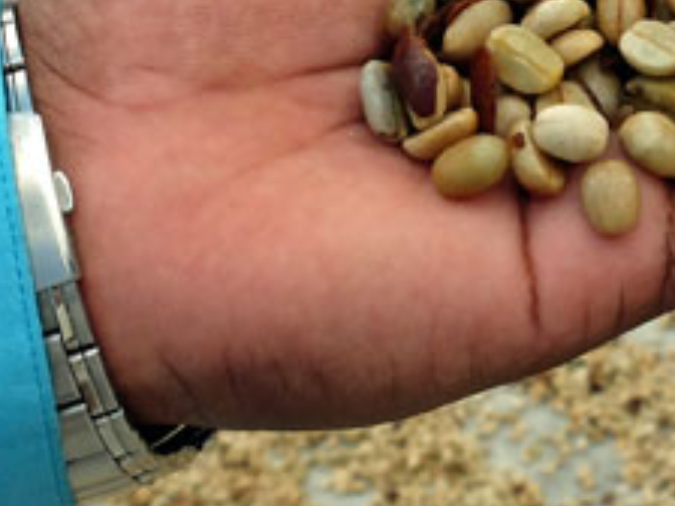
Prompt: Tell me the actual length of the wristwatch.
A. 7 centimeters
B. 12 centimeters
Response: A

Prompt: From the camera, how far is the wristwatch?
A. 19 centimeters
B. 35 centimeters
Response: B

